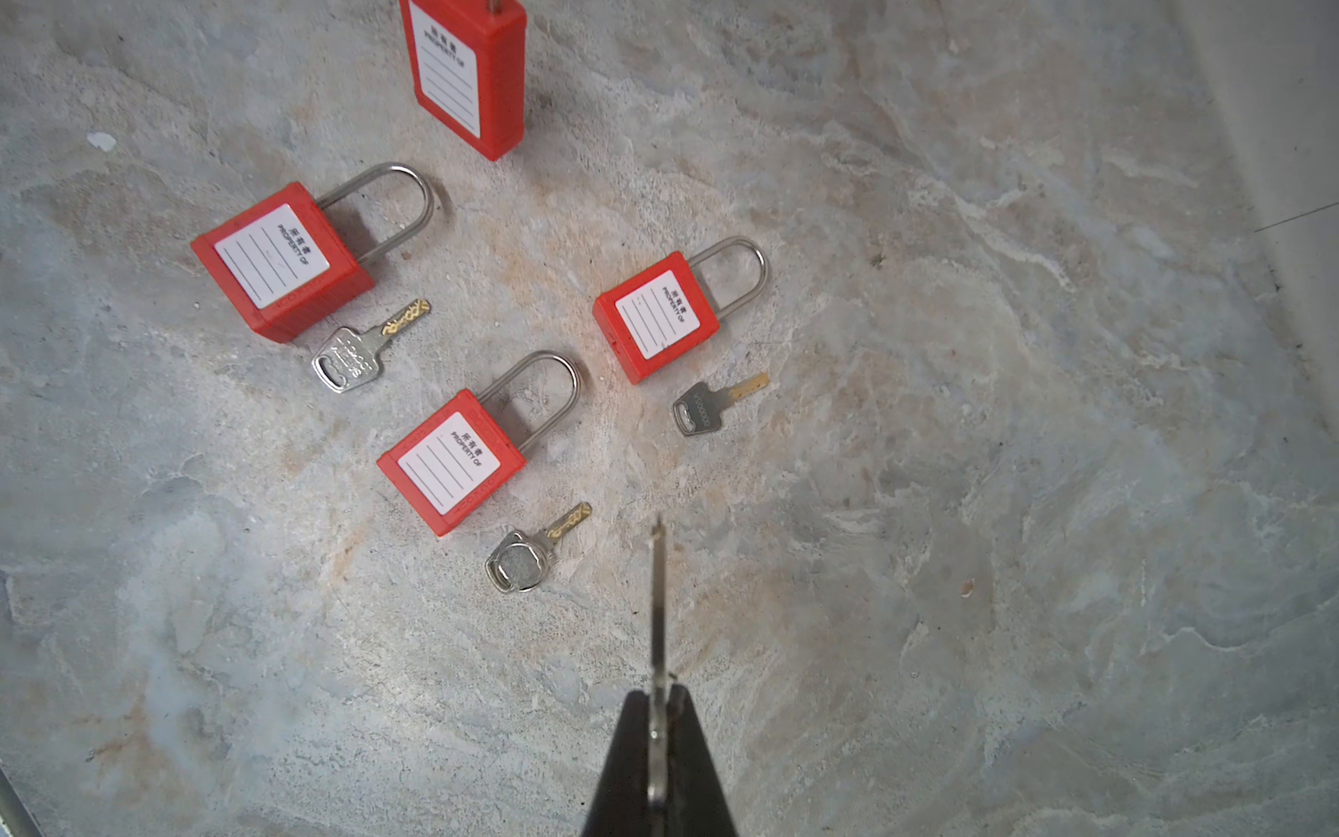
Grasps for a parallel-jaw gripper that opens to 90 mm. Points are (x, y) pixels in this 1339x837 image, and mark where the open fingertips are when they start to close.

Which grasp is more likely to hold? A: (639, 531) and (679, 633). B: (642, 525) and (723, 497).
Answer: A

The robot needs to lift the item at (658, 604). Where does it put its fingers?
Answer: [[637, 548], [679, 616]]

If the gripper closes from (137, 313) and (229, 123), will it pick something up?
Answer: No

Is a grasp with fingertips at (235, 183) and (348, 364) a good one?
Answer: Yes

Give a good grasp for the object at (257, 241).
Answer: [[220, 319], [370, 227]]

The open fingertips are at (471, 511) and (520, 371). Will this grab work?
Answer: No

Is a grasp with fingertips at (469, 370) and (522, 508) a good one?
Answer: Yes

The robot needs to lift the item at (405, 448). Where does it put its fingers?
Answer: [[395, 518], [522, 409]]

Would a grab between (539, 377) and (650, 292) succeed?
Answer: No

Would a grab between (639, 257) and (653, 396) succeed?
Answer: Yes

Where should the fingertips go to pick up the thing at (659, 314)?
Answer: [[592, 361], [709, 287]]

